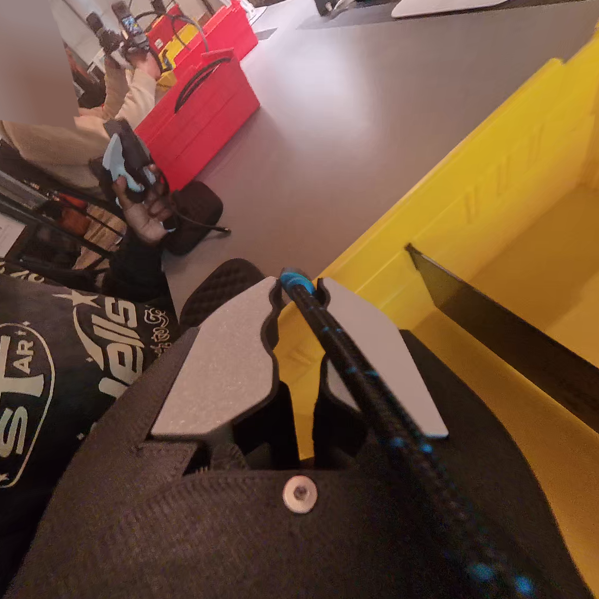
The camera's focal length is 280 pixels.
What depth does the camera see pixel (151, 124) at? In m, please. 0.683 metres.
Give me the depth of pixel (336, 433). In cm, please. 7.5 centimetres.
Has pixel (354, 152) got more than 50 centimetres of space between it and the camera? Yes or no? No.
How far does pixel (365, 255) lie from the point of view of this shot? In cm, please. 15.5 centimetres.
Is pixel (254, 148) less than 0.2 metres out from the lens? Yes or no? No.
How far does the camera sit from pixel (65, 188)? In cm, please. 101.8 centimetres.
